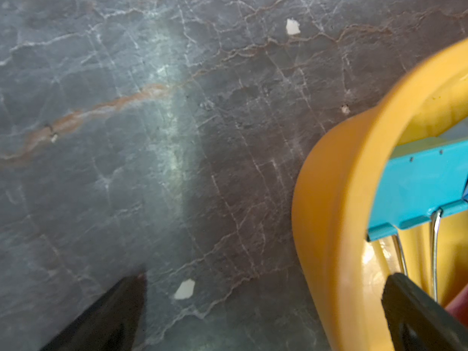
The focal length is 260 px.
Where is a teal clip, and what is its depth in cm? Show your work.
Location: (425, 173)
Edge pixels: (409, 143), (430, 214)
Size in the image = √((430 - 409)² + (214 - 143)²) = 74 px
True size ≈ 3.1 cm
Depth = focal length × true size / size in the image = 260 × 3.1 / 74 = 10.9 cm
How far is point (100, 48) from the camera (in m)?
0.101
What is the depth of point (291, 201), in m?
0.114
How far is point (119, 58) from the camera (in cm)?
10.2
